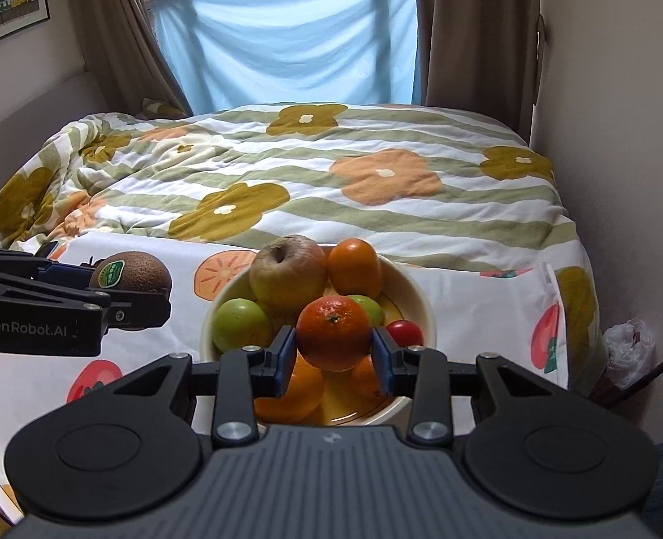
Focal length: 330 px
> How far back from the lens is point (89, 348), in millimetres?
about 94mm
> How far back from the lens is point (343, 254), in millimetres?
about 289mm
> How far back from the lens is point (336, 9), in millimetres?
about 1135mm
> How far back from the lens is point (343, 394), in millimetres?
about 256mm
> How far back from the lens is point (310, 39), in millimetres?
about 1252mm
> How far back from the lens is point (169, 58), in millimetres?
about 1351mm
